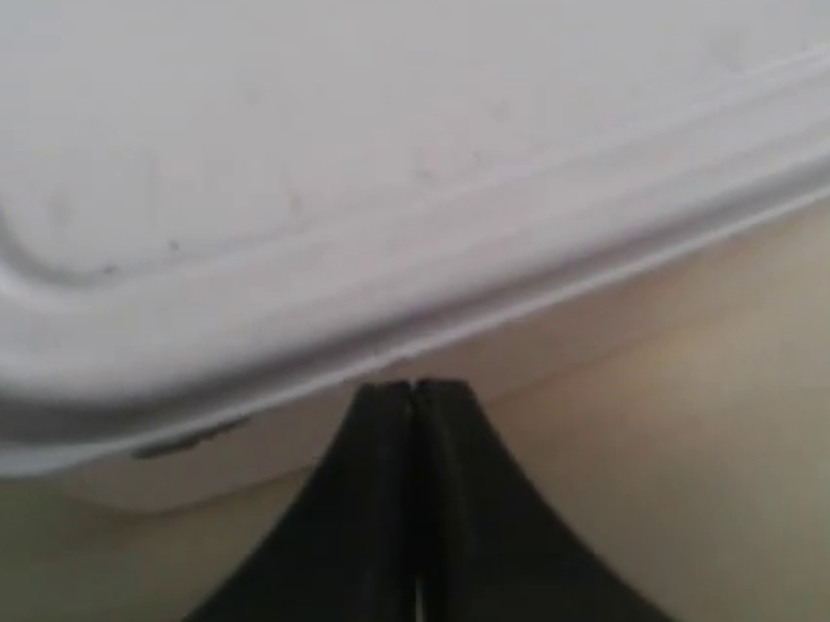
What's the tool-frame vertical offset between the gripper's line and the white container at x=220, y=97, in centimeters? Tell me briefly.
4.3 centimetres up.

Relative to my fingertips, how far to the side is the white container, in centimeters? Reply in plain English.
2.3 centimetres to the left to line up with the white container.

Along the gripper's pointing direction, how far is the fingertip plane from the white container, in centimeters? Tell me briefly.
About 0.7 centimetres.

